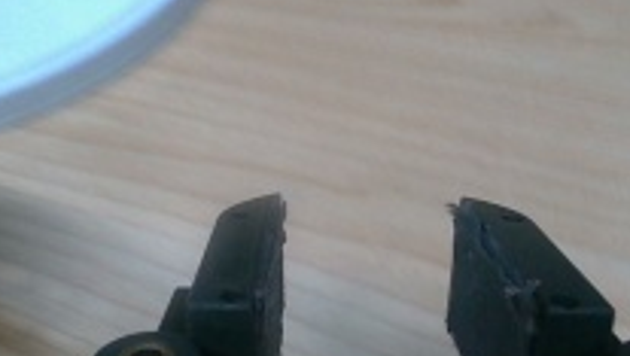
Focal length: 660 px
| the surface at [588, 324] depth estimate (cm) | 7.1 |
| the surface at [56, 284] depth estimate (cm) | 16.4 |
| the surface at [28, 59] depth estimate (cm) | 21.3 |
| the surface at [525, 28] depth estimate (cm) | 22.6 |
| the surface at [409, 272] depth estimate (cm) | 16.3 |
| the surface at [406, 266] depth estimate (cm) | 16.4 |
